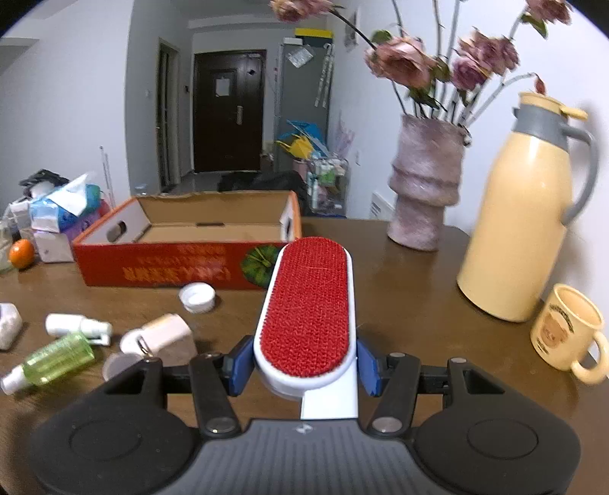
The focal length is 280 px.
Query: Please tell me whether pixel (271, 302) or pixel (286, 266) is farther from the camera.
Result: That's pixel (286, 266).
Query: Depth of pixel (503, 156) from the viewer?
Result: Pixel (503, 156) sits about 11 inches away.
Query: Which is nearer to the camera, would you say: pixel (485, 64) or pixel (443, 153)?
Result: Looks like pixel (485, 64).
